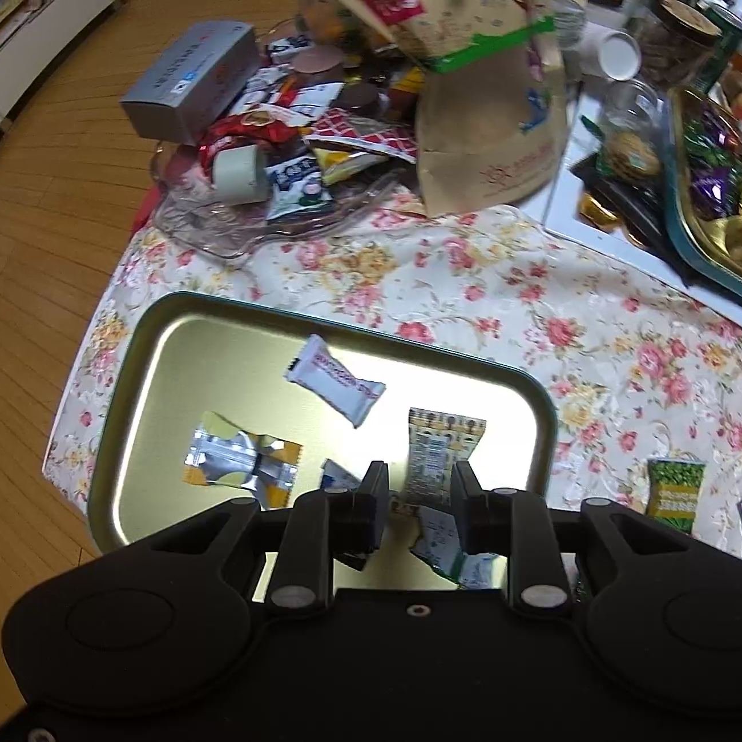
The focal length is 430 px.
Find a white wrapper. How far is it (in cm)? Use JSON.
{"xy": [334, 381], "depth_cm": 26.9}
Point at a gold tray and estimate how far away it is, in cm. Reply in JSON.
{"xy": [148, 366], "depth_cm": 27.4}
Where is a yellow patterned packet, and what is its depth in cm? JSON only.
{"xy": [442, 451], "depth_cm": 25.7}
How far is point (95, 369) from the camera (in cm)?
27.1
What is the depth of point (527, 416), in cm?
27.6
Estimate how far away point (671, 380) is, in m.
0.286
